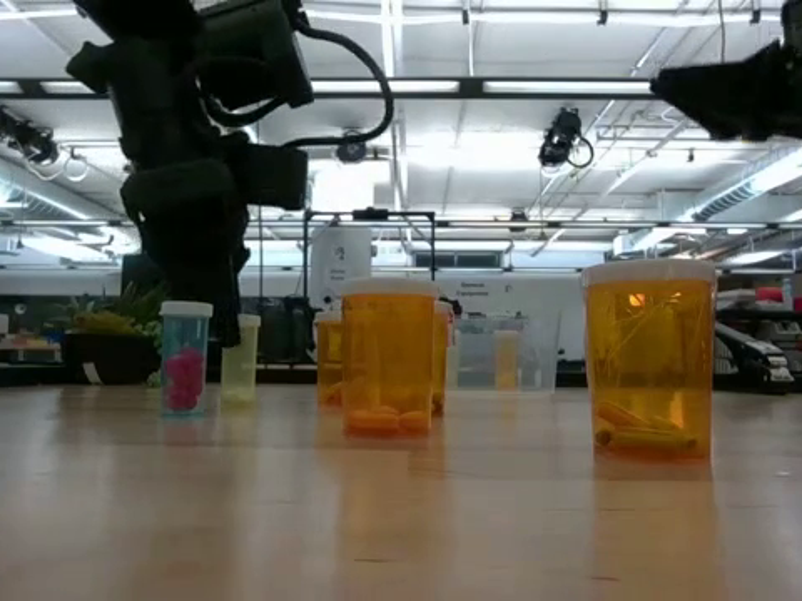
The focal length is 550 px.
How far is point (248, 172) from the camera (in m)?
0.359
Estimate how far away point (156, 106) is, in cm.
34.5
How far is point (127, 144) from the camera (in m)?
0.342
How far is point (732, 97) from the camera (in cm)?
41.7
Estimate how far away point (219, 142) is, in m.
0.356
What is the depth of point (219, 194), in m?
0.286
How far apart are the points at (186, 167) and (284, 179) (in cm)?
9.0
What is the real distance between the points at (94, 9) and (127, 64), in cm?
4.4
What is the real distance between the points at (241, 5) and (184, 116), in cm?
8.8
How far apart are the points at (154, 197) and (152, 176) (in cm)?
1.1
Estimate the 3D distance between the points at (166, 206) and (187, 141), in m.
0.091
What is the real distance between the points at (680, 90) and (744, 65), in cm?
4.4
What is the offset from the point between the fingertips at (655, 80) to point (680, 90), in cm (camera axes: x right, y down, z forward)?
0.9, 1.8, -2.4
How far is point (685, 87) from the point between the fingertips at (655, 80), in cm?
3.3
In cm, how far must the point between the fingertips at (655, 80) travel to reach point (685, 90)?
3.4
